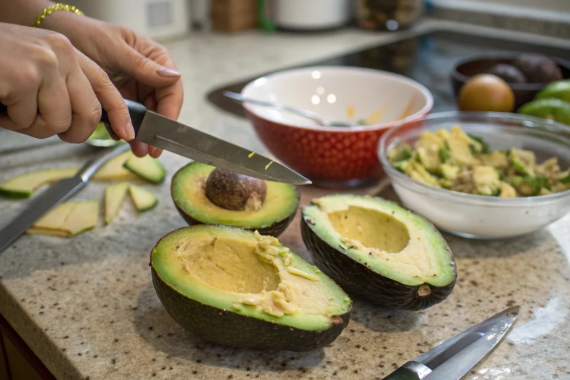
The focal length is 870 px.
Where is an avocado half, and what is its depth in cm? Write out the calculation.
Pixel: (246, 289)
Edges: (150, 257), (347, 324)
Span in pixels = √((347 - 150)² + (324 - 257)²) = 208 px
Real span ≈ 12.1 cm
Depth = focal length · real span / span in pixels = 870 · 12.1 / 208 = 50.6 cm
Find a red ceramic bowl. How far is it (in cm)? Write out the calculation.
Pixel: (334, 105)
Edges: (254, 126), (430, 110)
Span in pixels = √((430 - 254)² + (126 - 110)²) = 177 px
Real span ≈ 14.9 cm
Depth = focal length · real span / span in pixels = 870 · 14.9 / 177 = 73.2 cm
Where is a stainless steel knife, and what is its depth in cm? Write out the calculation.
Pixel: (204, 147)
Edges: (104, 111), (309, 183)
Span in pixels = √((309 - 104)² + (183 - 111)²) = 217 px
Real span ≈ 14.3 cm
Depth = focal length · real span / span in pixels = 870 · 14.3 / 217 = 57.3 cm
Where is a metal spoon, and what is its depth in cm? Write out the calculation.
Pixel: (287, 109)
Edges: (223, 93), (355, 125)
Span in pixels = √((355 - 223)² + (125 - 93)²) = 136 px
Real span ≈ 11.5 cm
Depth = focal length · real span / span in pixels = 870 · 11.5 / 136 = 73.6 cm
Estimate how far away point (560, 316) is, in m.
0.549
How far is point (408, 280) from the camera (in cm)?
52.0
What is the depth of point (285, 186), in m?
0.603
